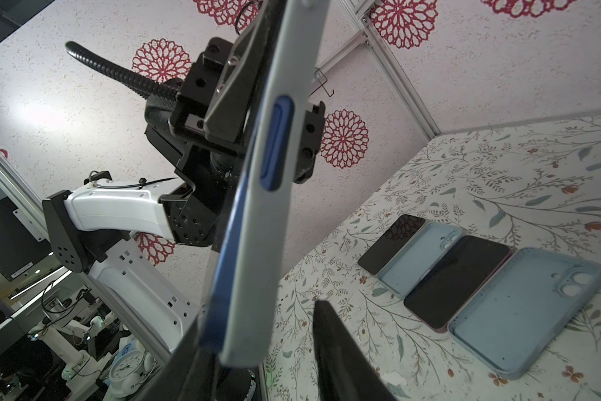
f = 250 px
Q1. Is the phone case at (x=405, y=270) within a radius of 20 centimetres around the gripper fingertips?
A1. No.

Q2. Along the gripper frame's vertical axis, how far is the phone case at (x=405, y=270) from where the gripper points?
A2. 24.4 centimetres down.

